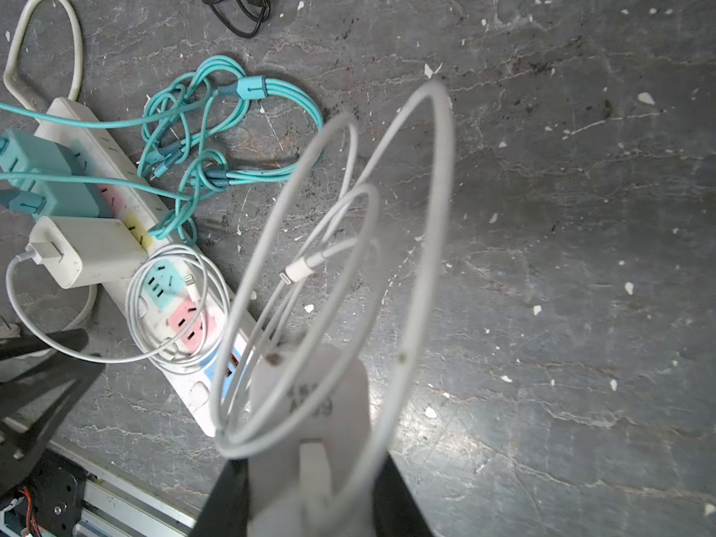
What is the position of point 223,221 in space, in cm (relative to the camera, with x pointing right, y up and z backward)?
(-11.6, 3.8, -26.8)

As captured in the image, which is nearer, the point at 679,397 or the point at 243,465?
the point at 243,465

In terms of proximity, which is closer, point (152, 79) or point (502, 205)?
point (502, 205)

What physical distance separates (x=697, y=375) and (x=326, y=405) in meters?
0.250

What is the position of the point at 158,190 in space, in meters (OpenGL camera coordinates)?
(-0.156, 0.057, -0.238)

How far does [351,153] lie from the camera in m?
0.239

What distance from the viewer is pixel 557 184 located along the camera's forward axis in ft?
0.742

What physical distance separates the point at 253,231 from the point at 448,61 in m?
0.184

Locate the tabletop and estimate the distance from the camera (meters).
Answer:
[579,221], 0.226 meters

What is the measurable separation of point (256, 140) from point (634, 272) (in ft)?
0.888

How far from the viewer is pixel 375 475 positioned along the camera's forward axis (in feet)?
0.258

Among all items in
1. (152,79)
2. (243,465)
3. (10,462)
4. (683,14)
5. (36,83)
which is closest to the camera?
(243,465)

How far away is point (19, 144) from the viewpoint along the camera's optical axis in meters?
0.213

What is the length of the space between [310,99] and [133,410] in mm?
308

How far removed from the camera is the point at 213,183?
24.6 cm

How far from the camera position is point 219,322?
0.782 feet

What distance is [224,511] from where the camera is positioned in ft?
0.208

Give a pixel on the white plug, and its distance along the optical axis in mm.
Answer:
(312, 394), 75 mm

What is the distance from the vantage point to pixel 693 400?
0.222 m
